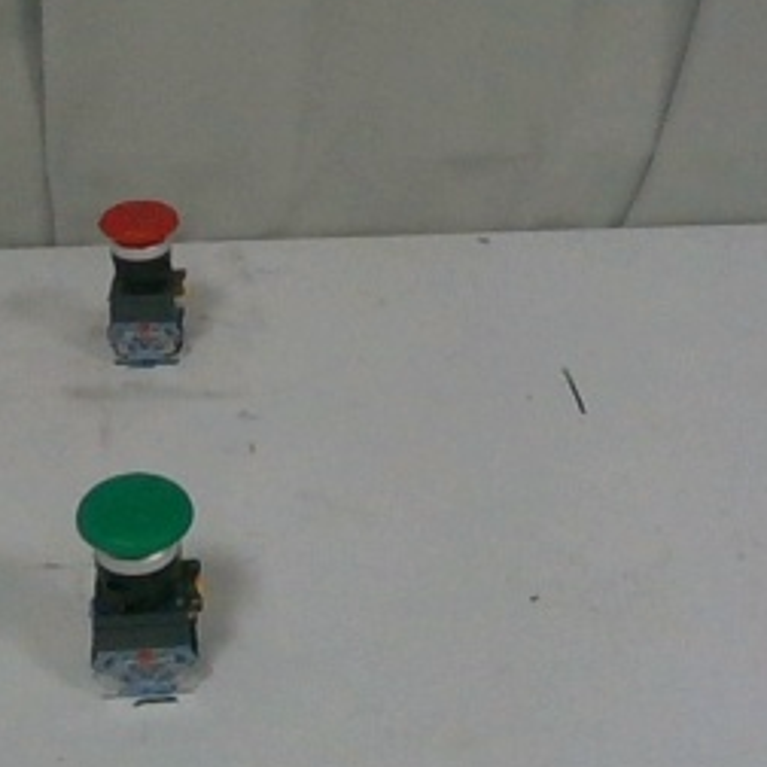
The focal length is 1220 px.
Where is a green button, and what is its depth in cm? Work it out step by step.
Location: (135, 512)
Edge pixels: (86, 539), (184, 490)
Apparent size = sqrt((184 - 86)^2 + (539 - 490)^2) = 110 px
Physical size: about 3.6 cm
Depth = focal length * physical size / apparent size = 1220 * 3.6 / 110 = 39.9 cm
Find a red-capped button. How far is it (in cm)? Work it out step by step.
Location: (135, 223)
Edge pixels: (101, 225), (178, 225)
Apparent size = 178 - 101 = 77 px
Physical size: about 3.6 cm
Depth = focal length * physical size / apparent size = 1220 * 3.6 / 77 = 57.0 cm
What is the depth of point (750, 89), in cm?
64.2
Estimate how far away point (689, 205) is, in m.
0.70
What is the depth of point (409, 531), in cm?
49.3
